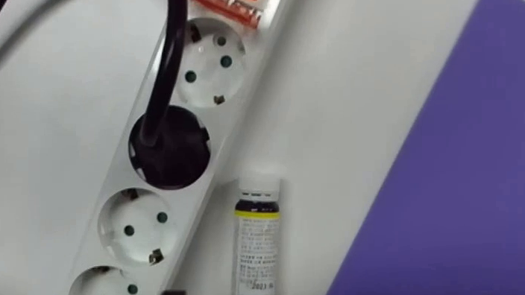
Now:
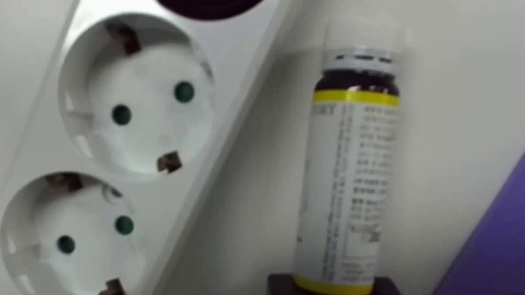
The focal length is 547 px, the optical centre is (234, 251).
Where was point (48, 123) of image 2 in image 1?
[91, 240]
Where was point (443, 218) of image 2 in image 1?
[315, 274]
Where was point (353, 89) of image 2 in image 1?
[253, 210]
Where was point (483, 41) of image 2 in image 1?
[326, 177]
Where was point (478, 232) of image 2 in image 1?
[335, 281]
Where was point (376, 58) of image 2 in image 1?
[263, 194]
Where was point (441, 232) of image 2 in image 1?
[314, 282]
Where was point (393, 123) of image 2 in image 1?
[275, 227]
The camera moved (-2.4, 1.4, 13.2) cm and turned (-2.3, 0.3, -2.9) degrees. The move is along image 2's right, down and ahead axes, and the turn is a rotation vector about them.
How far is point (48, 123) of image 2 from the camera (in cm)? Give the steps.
Match in image 1: (91, 240)
Lens distortion: small
Without the rotation = (91, 240) rotated by (2.3, -0.3, 2.9) degrees = (89, 211)
Parallax in y = 211 - 123 = 88 px
Pixels from centre = 211 - 251 = -40 px
Depth = (focal length * move down - pixels from centre * move ahead) / parallax = (547 * 1.4 - (-40) * 13.2) / 88 = (765.8 - (-528)) / 88 = 1293.8 / 88 = 14.7 cm
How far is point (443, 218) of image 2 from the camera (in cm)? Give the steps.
Match in image 1: (315, 274)
Lens distortion: small
Without the rotation = (315, 274) rotated by (2.3, -0.3, 2.9) degrees = (311, 256)
Parallax in x = 311 - 443 = -132 px
Pixels from centre = 311 - 234 = 77 px
Depth = (focal length * move right - pixels from centre * move ahead) / parallax = (547 * (-2.4) - 77 * 13.2) / (-132) = (-1312.8 - 1016.4) / (-132) = -2329.2 / (-132) = 17.6 cm
